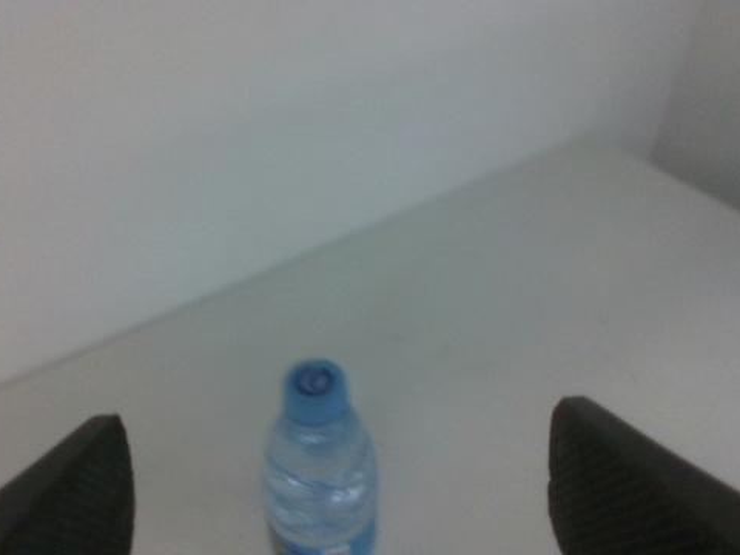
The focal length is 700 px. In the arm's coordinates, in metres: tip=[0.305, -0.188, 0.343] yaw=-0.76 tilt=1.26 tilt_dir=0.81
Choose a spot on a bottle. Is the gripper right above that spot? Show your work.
Bottle: at (322, 470)
Going straight down, the gripper lands: below the image
Offset right in the image ~ -0.007 m
Offset up in the image ~ 0.130 m
Image right, in the arm's axes = (cos(yaw), sin(yaw)) = (cos(-0.76), sin(-0.76)) = (0.725, -0.689)
Image up, in the arm's axes = (-sin(yaw), cos(yaw)) = (0.689, 0.725)
Move = offset right * image right + offset up * image up = -0.007 * (0.725, -0.689) + 0.130 * (0.689, 0.725) = (0.084, 0.099) m
New position = tip + move = (0.305, -0.188) + (0.084, 0.099) = (0.389, -0.089) m
Length of the move = sqrt(0.084**2 + 0.099**2) = 0.130 m
Lined up (within 0.02 m)? 0.130 >= 0.02, so no
